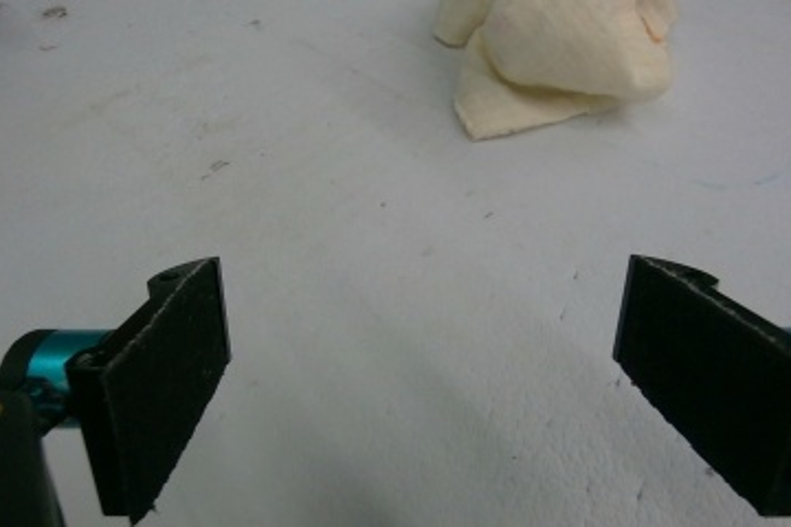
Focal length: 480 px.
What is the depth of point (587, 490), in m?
0.131
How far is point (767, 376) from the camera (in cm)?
6.5
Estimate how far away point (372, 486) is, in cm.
13.4
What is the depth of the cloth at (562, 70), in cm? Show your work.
Physical span ≈ 9.4 cm
Edge pixels: (460, 70), (669, 70)
Span in the image = 669 - 460 = 209 px
Distance = focal length · physical span / span in the image = 480 · 9.4 / 209 = 21.6 cm
